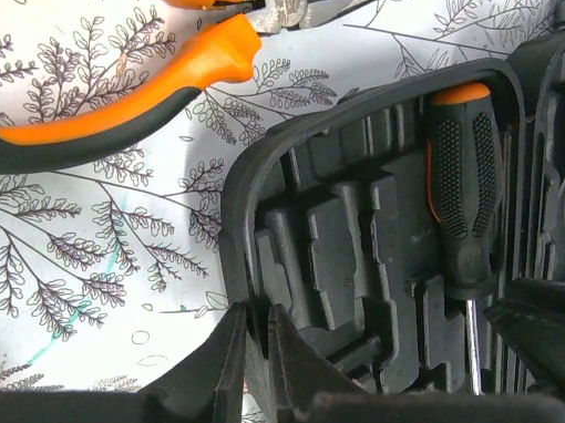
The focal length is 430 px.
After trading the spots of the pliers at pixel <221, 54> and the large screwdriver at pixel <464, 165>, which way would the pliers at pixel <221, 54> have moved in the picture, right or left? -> right
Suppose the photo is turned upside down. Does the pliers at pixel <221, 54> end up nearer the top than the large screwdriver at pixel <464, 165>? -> no
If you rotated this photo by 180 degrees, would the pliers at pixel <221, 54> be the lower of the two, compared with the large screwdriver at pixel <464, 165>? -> yes
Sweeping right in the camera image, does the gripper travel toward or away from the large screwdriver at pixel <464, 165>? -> toward
